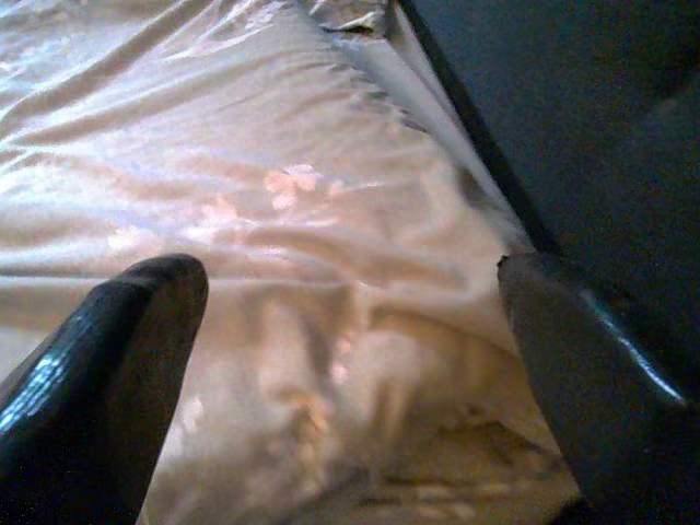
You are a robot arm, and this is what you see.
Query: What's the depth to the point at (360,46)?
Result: The point at (360,46) sits 58.3 cm from the camera.
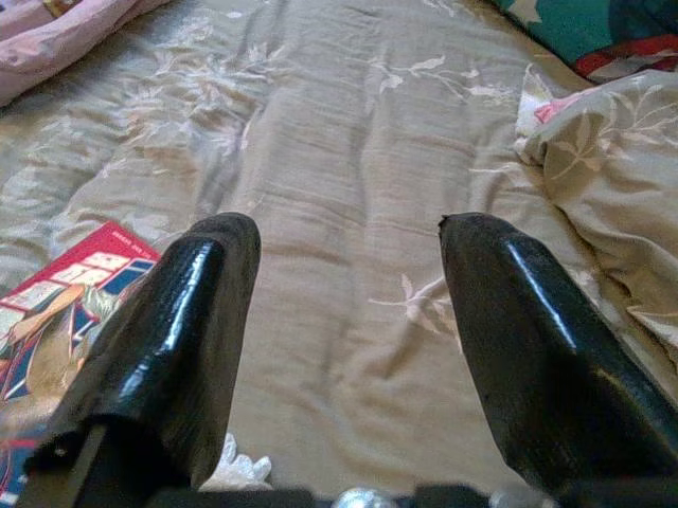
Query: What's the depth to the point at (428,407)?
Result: The point at (428,407) sits 34.2 cm from the camera.
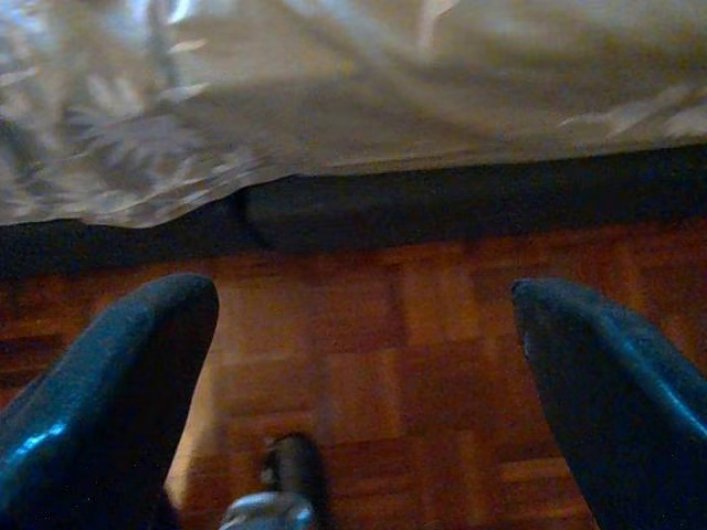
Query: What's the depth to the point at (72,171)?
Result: The point at (72,171) sits 37.3 cm from the camera.
